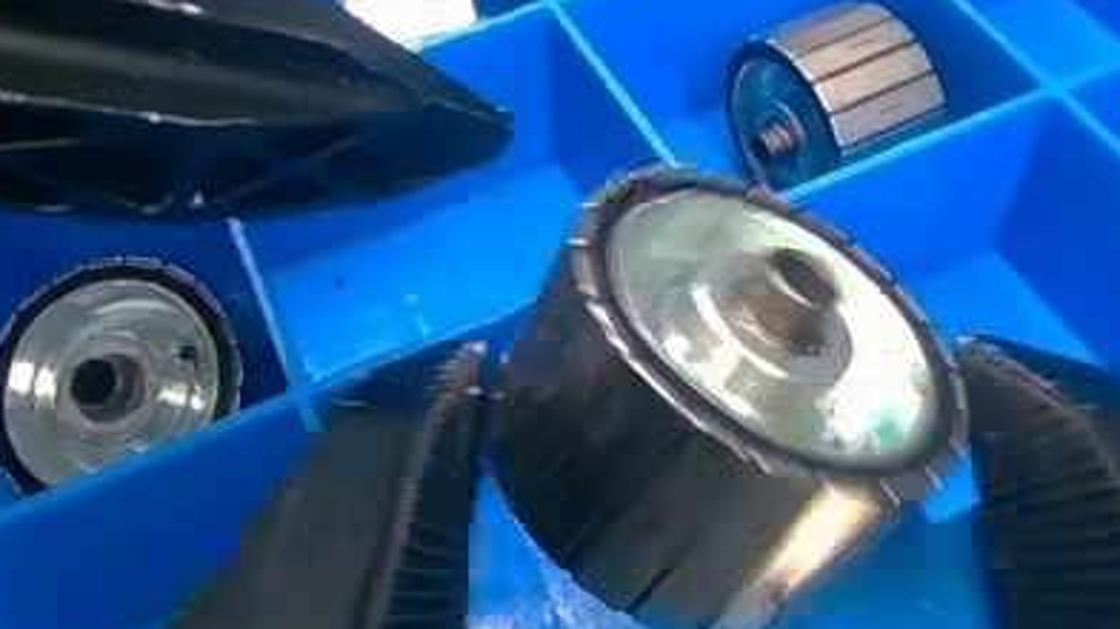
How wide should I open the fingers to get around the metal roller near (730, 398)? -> 3.9cm
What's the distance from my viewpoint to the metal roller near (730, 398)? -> 8.4cm
